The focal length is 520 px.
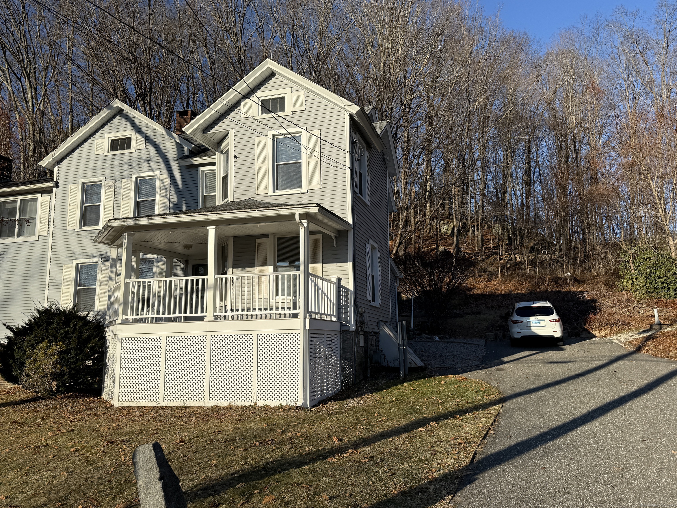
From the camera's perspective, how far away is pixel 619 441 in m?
6.78

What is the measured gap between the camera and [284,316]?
11.9 m

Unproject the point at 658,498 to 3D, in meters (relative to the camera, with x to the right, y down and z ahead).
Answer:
(2.94, 2.24, 4.77)

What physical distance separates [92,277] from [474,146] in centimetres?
2181

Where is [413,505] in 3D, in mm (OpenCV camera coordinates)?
(698, 2351, 4863)

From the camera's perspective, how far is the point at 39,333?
11.9 m

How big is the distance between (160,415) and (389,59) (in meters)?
19.4

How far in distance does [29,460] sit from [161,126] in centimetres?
1206

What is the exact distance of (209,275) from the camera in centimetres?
1120

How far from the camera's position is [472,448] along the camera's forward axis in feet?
21.8

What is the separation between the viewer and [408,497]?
16.6 feet

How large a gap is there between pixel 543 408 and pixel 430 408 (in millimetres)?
1899

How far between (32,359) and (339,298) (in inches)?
275

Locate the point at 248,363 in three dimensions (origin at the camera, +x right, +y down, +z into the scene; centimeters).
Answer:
(-183, 222, 1049)

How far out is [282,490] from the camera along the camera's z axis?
5.35 meters

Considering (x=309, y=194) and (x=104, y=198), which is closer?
(x=309, y=194)

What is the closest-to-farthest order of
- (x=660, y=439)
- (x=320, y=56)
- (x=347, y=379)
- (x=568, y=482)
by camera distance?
(x=568, y=482) < (x=660, y=439) < (x=347, y=379) < (x=320, y=56)

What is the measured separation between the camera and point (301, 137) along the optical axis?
45.7 ft

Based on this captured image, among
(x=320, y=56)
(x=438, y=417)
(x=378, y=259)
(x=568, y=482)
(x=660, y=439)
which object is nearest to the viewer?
(x=568, y=482)

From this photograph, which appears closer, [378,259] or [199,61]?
[378,259]

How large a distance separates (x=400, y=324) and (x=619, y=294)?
16175 millimetres

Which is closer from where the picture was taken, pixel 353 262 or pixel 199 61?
pixel 353 262

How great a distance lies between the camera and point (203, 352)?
10.8 meters
